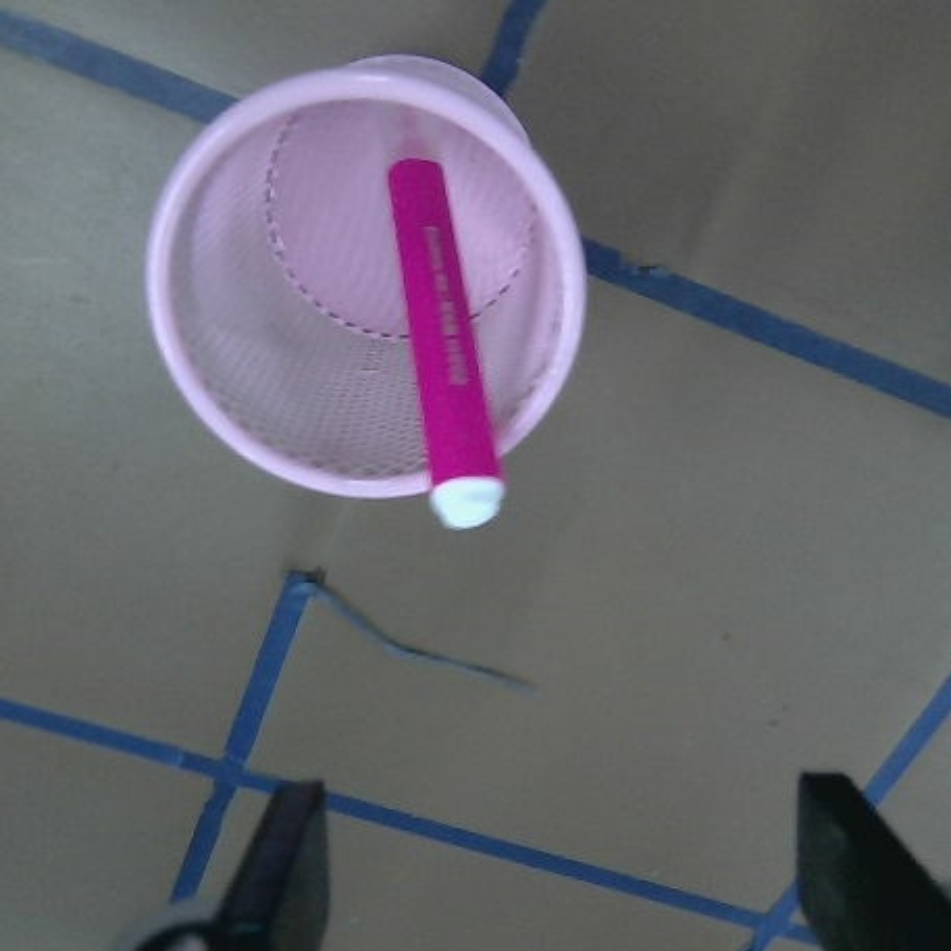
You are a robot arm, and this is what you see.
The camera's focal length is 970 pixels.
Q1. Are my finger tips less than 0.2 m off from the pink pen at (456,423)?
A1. yes

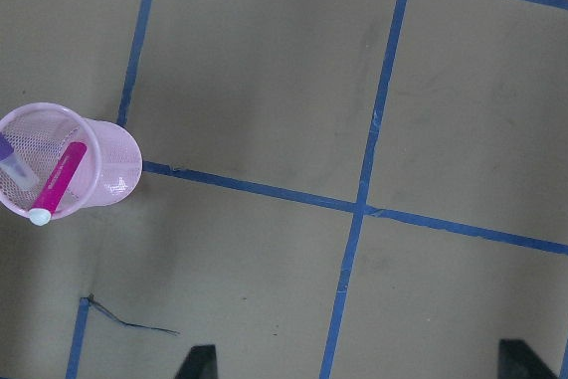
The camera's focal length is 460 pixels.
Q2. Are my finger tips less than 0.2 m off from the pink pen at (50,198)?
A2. no

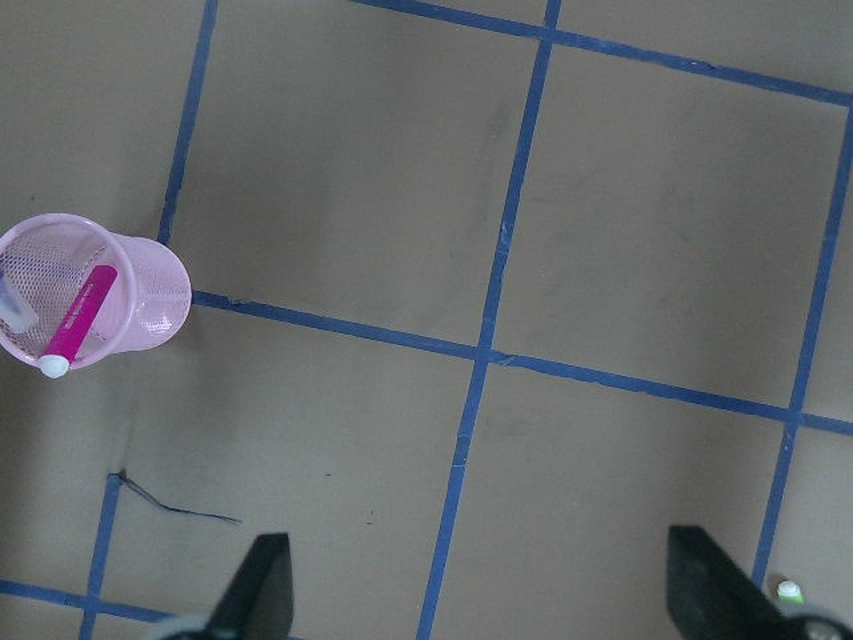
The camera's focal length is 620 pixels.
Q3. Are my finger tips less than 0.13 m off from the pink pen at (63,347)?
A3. no

